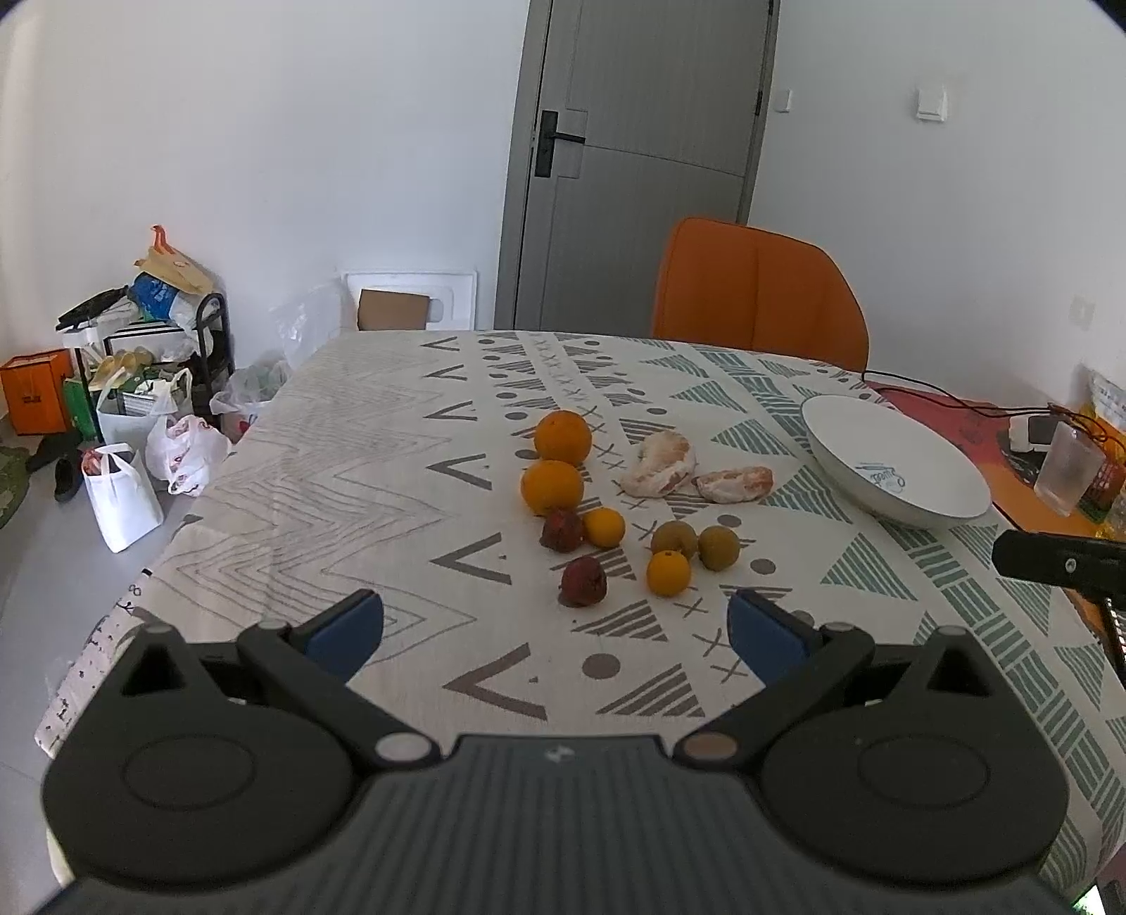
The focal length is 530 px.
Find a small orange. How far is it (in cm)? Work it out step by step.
Location: (670, 573)
Endpoints: (668, 550), (668, 597)
Size in pixels = 597 - 550 = 47 px
Physical size: about 2.6 cm
Distance from the camera = focal length * physical size / size in pixels = 530 * 2.6 / 47 = 29.3 cm
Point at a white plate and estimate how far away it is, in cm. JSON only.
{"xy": [885, 459], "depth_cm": 45.5}
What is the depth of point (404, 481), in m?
0.346
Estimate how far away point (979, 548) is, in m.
0.357
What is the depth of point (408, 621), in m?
0.249
